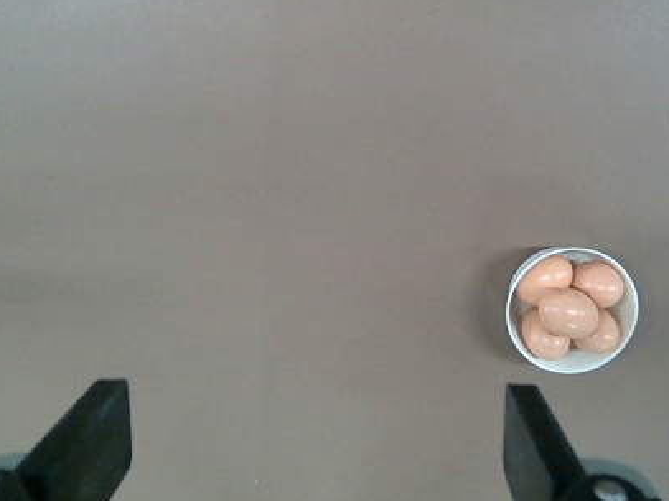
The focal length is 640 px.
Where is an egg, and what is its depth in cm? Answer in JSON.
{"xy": [567, 310], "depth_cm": 55.2}
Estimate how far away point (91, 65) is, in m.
0.593
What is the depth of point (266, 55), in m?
0.587
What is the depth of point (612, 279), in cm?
55.8
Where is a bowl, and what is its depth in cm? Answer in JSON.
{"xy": [579, 361], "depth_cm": 58.6}
